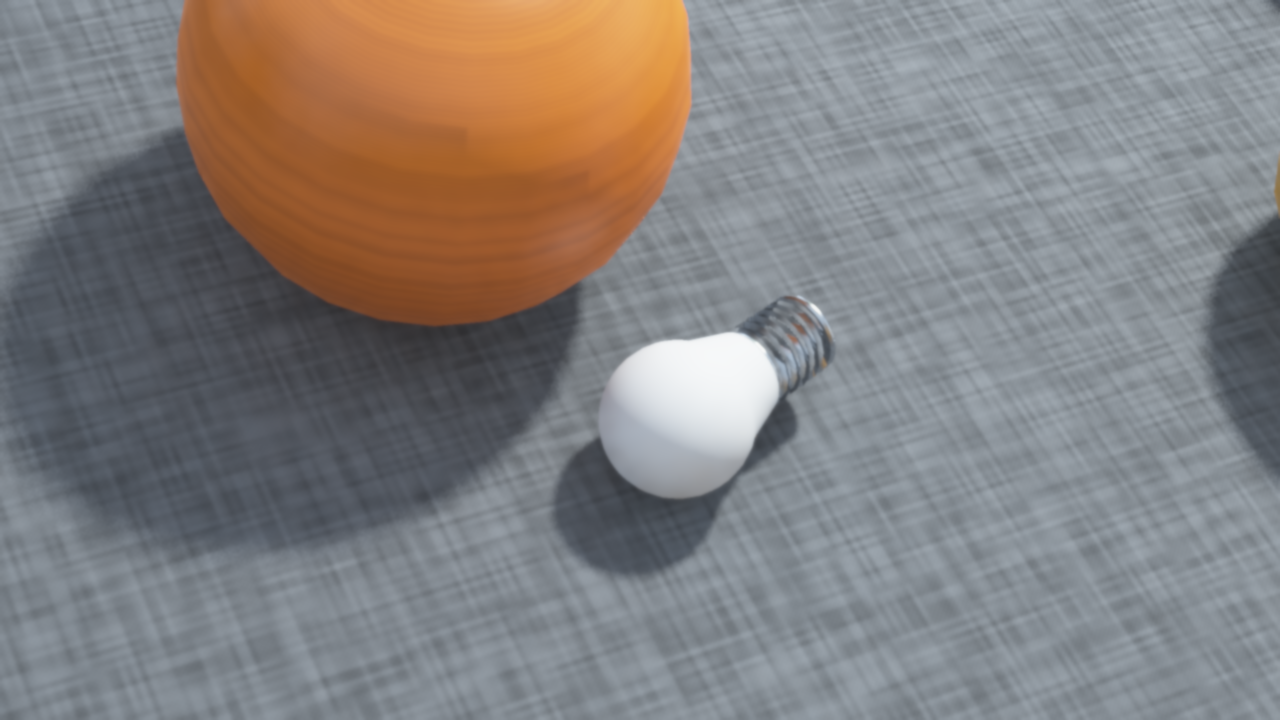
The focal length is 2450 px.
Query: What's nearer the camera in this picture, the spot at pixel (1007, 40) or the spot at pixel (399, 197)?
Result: spot at pixel (399, 197)
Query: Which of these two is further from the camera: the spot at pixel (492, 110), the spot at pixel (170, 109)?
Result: spot at pixel (170, 109)
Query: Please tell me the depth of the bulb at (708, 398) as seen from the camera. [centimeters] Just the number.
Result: 36.7
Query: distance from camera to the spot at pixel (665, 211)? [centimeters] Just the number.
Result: 42.0
